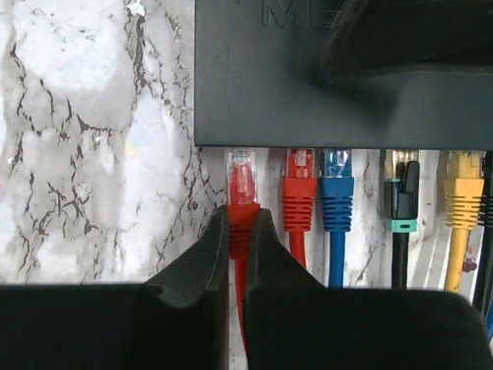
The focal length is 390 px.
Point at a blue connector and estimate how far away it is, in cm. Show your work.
Location: (334, 182)
Edges: (322, 218), (350, 218)
Apparent size = 350 − 322 = 28 px
Actual size ≈ 1.1 cm
Depth = focal length × actual size / apparent size = 390 × 1.1 / 28 = 15.3 cm
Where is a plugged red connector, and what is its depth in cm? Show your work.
Location: (297, 180)
Edges: (282, 208), (312, 208)
Apparent size = 312 − 282 = 30 px
Actual size ≈ 1.2 cm
Depth = focal length × actual size / apparent size = 390 × 1.2 / 30 = 15.6 cm
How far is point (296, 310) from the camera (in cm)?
3.3
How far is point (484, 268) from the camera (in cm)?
16.8
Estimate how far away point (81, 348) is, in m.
0.03
